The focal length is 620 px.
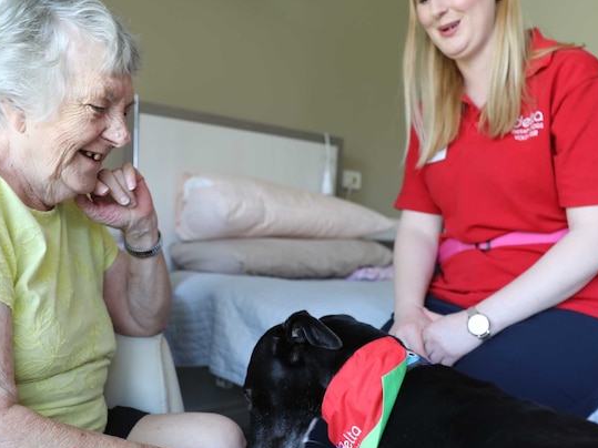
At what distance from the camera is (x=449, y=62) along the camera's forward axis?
1.47 metres

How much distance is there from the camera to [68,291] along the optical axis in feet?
3.46

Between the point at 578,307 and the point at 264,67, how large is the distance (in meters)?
2.27

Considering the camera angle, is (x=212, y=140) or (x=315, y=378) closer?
(x=315, y=378)

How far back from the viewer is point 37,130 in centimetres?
99

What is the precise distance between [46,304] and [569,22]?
3739 millimetres

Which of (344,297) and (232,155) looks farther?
(232,155)

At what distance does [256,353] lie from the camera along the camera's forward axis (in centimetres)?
117

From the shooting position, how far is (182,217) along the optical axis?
94.9 inches

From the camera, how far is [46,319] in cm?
95

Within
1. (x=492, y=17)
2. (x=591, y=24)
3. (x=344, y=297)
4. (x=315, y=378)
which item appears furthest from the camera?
(x=591, y=24)

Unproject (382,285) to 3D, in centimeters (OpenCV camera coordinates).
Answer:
(29, 22, 219)

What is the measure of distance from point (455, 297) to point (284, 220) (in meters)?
1.16

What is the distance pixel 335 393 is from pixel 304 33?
269cm

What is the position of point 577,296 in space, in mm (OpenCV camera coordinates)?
(535, 140, 1198)

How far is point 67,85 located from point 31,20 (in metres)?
0.11

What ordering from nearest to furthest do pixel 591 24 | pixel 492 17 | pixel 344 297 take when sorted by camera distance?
1. pixel 492 17
2. pixel 344 297
3. pixel 591 24

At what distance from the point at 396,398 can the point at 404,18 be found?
3.43 m

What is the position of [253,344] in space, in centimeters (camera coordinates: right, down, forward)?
(-13, 35, 180)

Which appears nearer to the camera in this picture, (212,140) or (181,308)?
(181,308)

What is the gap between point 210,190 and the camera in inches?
92.4

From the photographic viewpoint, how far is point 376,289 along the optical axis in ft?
6.64

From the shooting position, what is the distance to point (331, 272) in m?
2.41
